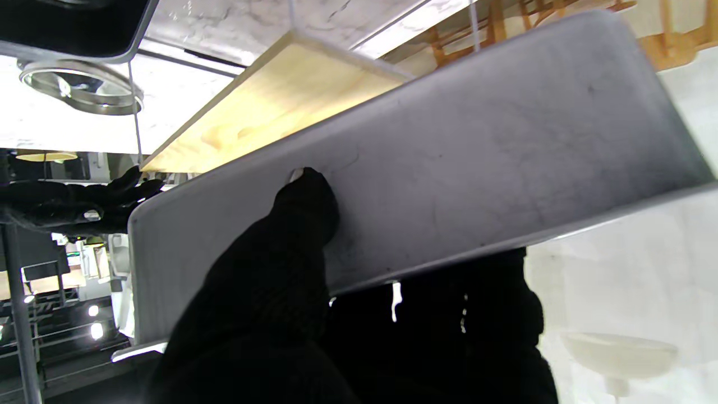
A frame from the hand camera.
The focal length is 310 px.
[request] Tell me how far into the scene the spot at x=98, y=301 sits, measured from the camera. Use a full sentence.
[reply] The spot at x=98, y=301 lies at roughly 557.0 cm from the camera.
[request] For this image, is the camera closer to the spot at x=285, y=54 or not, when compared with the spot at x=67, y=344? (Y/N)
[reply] Y
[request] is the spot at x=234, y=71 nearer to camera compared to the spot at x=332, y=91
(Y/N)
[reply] N
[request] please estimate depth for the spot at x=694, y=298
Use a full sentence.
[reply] Looking through the camera, the spot at x=694, y=298 is about 42.7 cm away.
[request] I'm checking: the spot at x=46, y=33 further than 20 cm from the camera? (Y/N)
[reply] Y
